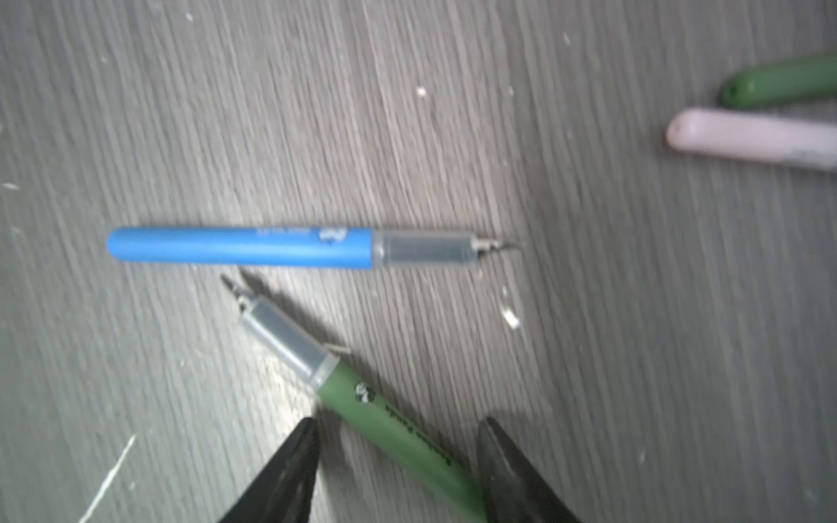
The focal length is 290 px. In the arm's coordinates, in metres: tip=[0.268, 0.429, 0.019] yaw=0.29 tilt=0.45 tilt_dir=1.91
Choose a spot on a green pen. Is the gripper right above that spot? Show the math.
Green pen: pixel (349, 389)
Spot straight below the gripper: (396, 432)
Error right in the picture ≈ -0.014 m
Error up in the picture ≈ 0.015 m
Picture right, in the arm's axes = (cos(yaw), sin(yaw)) = (cos(0.29), sin(0.29)) = (0.958, 0.286)
Picture up, in the arm's axes = (-sin(yaw), cos(yaw)) = (-0.286, 0.958)
Move = error right × picture right + error up × picture up = -0.014 × (0.958, 0.286) + 0.015 × (-0.286, 0.958) = (-0.018, 0.010) m
Goal = tip + move = (0.268, 0.429) + (-0.018, 0.010) = (0.250, 0.439) m
Distance to move = √((-0.018)² + 0.010²) = 0.021 m
Lined up (within 0.02 m)? 0.021 ≥ 0.02, so no
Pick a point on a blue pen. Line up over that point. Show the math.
Blue pen: pixel (245, 245)
Spot straight below the gripper: (396, 432)
Error right in the picture ≈ -0.045 m
Error up in the picture ≈ 0.056 m
Picture right, in the arm's axes = (cos(yaw), sin(yaw)) = (cos(0.29), sin(0.29)) = (0.958, 0.286)
Picture up, in the arm's axes = (-sin(yaw), cos(yaw)) = (-0.286, 0.958)
Move = error right × picture right + error up × picture up = -0.045 × (0.958, 0.286) + 0.056 × (-0.286, 0.958) = (-0.059, 0.041) m
Goal = tip + move = (0.268, 0.429) + (-0.059, 0.041) = (0.209, 0.470) m
Distance to move = √((-0.059)² + 0.041²) = 0.072 m
Lined up to begin with (within 0.02 m)? 0.072 ≥ 0.02, so no
